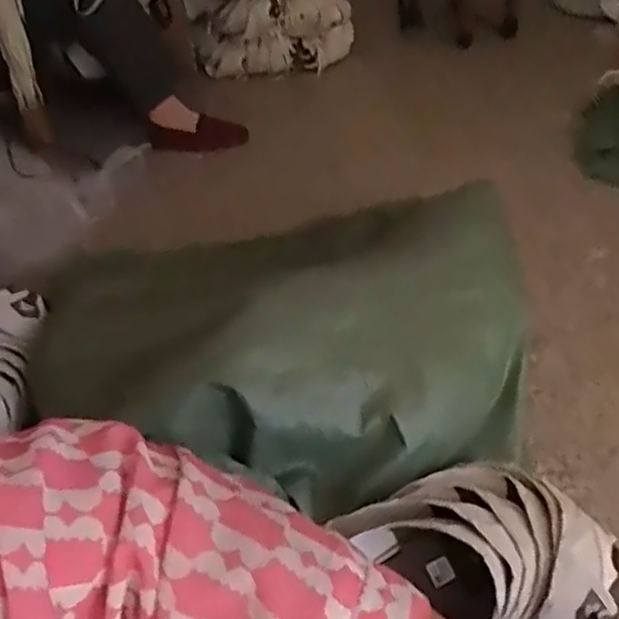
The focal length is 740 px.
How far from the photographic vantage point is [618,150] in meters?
1.57

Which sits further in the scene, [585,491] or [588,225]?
[588,225]

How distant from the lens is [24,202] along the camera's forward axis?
3.987 feet

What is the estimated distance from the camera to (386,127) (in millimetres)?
1652

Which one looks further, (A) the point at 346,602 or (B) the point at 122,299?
(B) the point at 122,299

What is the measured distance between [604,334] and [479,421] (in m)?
0.36

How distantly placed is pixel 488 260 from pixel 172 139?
2.445 ft

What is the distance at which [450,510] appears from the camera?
2.614 ft

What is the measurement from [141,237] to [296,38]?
29.81 inches

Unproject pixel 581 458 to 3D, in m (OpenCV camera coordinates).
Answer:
(0.379, 0.207, 1.031)

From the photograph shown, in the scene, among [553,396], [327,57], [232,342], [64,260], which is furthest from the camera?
[327,57]

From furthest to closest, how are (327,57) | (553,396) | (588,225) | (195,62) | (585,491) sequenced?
(327,57) → (195,62) → (588,225) → (553,396) → (585,491)

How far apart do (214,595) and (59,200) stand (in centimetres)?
113.4

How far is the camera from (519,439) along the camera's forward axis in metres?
0.98

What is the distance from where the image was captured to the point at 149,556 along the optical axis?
0.26m

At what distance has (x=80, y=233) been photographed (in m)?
1.26

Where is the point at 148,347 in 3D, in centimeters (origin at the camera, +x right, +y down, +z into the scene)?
(-19.5, 4.6, 90.1)

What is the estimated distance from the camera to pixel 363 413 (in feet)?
2.87

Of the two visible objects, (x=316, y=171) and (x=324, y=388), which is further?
(x=316, y=171)

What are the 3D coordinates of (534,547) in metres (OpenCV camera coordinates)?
(0.234, 0.247, 0.773)

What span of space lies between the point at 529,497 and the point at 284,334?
12.87 inches

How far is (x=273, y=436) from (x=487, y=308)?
33.8 centimetres

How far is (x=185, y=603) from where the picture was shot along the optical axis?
0.26 m
